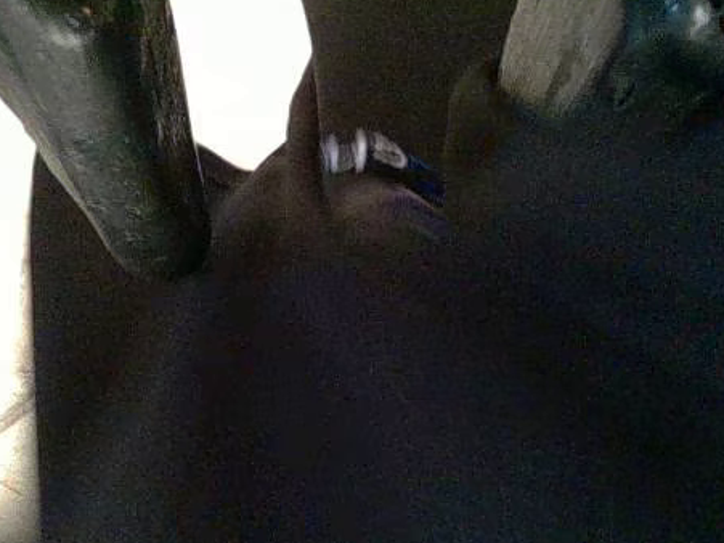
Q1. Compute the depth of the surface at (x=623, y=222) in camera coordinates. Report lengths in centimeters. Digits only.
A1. 7.8

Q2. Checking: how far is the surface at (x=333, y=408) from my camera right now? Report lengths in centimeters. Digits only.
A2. 8.2

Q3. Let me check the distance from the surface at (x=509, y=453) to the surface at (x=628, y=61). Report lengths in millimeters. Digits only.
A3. 44

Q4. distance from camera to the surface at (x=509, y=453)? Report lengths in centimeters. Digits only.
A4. 7.3

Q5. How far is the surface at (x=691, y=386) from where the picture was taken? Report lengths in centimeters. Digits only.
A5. 7.4

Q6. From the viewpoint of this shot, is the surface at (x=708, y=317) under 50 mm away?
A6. no

